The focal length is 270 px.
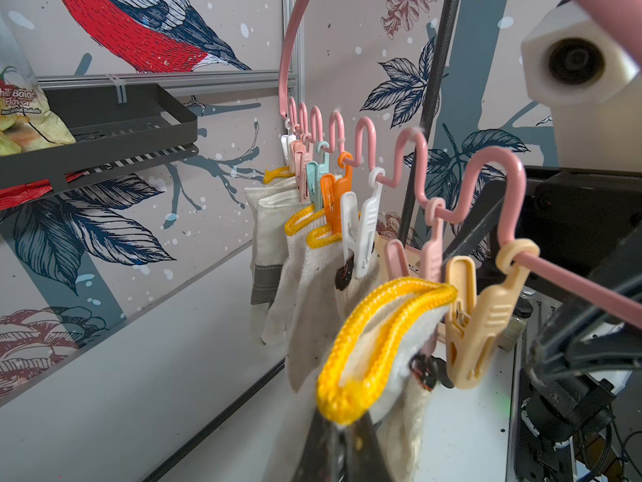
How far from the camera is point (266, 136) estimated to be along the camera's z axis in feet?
2.723

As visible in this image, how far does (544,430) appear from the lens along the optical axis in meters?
0.403

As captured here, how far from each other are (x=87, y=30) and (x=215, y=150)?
0.987 feet

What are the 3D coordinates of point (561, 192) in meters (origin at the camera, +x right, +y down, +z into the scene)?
(0.127, -0.024, 0.135)

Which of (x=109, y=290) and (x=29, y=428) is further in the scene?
(x=109, y=290)

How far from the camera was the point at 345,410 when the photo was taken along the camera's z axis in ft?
0.217

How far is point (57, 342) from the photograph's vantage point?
547 mm

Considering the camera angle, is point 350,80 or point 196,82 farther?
point 350,80

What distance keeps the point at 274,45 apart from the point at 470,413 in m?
0.899

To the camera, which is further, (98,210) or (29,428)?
(98,210)

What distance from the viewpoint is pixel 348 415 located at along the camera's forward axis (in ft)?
0.217

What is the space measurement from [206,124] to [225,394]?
55.6 centimetres

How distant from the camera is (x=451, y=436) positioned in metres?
0.430

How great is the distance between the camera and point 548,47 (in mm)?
97

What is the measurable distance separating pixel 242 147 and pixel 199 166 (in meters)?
0.137

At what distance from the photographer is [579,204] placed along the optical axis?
0.129 metres

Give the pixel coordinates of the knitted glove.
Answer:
(373, 346)

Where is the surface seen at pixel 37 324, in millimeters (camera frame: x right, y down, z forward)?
(-507, 140, 518)
